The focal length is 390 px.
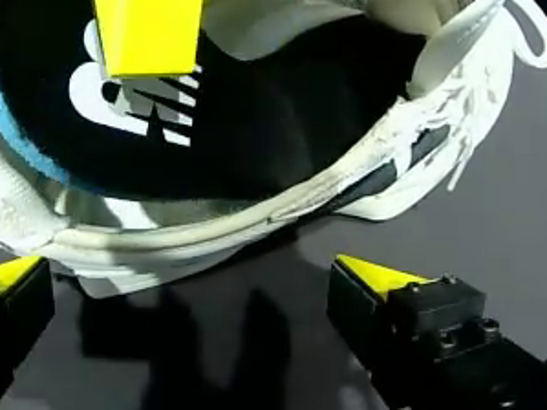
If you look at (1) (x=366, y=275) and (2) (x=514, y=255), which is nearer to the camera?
(1) (x=366, y=275)

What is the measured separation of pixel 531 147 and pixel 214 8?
0.25m

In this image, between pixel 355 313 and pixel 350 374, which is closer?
pixel 355 313

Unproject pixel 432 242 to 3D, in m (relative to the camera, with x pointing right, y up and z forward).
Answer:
(0.093, -0.025, 0.213)

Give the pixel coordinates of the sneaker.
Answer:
[368, 35]

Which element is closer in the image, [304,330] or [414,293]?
[414,293]

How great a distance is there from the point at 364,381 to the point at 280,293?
7.0 cm

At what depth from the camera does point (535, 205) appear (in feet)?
0.77

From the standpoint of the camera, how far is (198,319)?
0.596ft

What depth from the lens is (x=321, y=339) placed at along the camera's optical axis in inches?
7.53

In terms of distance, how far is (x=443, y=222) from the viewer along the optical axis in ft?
0.71

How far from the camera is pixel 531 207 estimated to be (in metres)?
0.23

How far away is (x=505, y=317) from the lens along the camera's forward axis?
0.21 metres

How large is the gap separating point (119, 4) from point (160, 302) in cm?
14.8

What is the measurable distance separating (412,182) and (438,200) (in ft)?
0.13

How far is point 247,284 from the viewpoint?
0.621ft

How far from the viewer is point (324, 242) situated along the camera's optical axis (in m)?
0.20

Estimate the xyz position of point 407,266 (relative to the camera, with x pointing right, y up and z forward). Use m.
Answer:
(0.075, -0.036, 0.207)
